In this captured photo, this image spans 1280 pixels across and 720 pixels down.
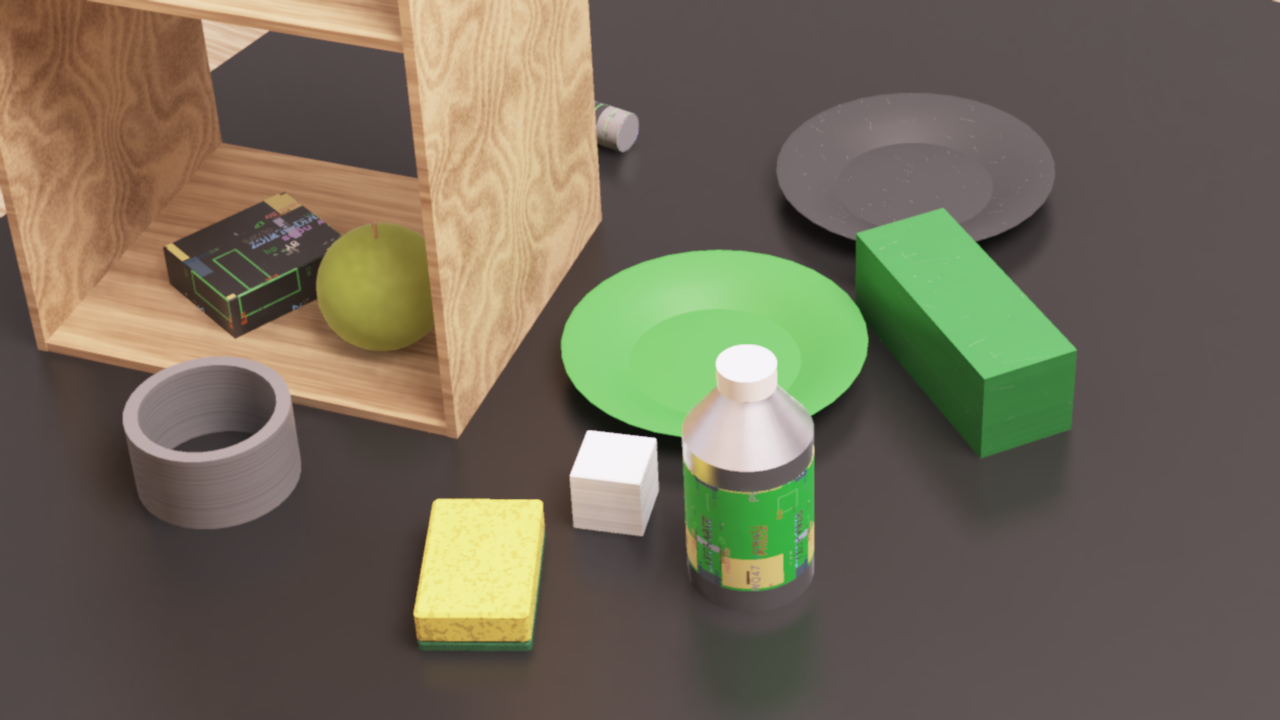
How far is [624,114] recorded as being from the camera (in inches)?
66.92

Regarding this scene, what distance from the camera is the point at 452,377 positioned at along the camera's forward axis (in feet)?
4.807

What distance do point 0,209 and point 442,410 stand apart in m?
1.644

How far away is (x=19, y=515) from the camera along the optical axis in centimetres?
145.4

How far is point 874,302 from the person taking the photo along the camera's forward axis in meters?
1.537

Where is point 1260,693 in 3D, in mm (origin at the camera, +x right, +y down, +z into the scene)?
(307, 165, 1308)

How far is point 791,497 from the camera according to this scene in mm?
1330

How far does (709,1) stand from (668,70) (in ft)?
0.309

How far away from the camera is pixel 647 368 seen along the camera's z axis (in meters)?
1.527

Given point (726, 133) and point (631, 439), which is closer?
point (631, 439)

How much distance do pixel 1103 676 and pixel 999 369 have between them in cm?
19.1

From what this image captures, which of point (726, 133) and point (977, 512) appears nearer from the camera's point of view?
point (977, 512)

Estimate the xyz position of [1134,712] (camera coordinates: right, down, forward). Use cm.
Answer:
(24.4, 17.4, 130.1)

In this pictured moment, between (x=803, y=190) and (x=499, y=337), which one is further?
(x=803, y=190)

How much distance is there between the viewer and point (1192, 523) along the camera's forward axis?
4.620ft

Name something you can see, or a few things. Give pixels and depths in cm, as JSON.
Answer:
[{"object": "plate", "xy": [915, 164], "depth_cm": 168.0}]

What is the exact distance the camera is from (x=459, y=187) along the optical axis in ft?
4.668

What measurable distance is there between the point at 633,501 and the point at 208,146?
1.532 ft
